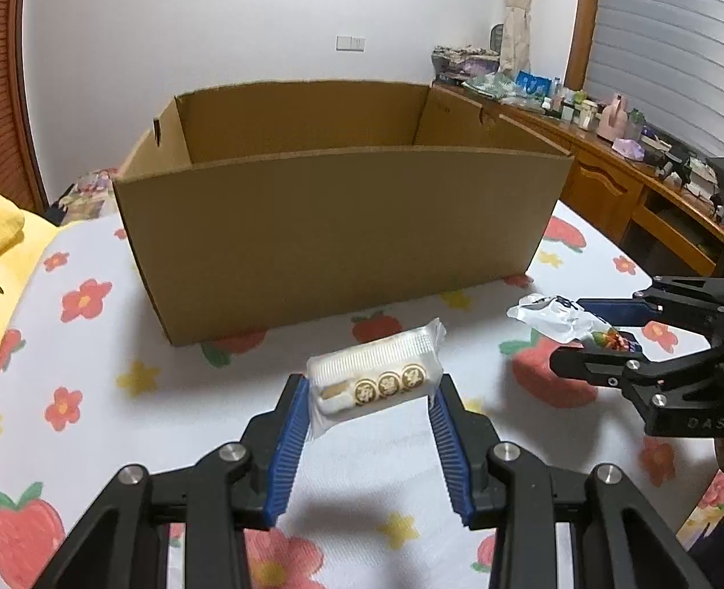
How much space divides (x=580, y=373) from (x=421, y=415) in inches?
3.70

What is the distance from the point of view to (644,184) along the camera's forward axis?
3.044ft

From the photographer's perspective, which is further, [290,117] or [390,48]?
[390,48]

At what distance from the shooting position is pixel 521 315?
17.9 centimetres

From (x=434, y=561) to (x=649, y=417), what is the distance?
0.396ft

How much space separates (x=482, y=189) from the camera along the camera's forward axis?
0.213 meters

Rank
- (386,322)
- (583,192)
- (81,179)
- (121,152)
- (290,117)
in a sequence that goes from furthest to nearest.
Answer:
1. (121,152)
2. (583,192)
3. (81,179)
4. (290,117)
5. (386,322)

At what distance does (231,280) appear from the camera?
0.196 meters

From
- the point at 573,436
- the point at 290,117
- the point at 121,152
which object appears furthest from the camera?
the point at 121,152

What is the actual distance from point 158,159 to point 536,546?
0.926 feet

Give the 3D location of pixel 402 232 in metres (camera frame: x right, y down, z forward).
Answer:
(0.025, -0.038, 0.217)

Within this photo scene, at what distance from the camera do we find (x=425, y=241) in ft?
0.755

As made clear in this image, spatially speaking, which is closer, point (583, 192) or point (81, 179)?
point (81, 179)

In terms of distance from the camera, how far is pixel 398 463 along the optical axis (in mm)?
174

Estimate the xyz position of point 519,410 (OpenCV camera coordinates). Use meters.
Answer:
(0.100, 0.074, 0.202)

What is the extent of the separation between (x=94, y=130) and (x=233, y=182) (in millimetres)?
2120

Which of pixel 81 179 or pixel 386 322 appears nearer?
pixel 386 322

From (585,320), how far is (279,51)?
2.056 metres

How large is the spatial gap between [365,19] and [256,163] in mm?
2115

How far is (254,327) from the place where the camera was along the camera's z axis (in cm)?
23.0

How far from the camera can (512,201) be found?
9.13 inches

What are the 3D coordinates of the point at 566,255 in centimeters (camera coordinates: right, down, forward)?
(22.5, -4.3, 34.3)

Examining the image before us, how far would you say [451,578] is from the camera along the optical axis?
0.414ft
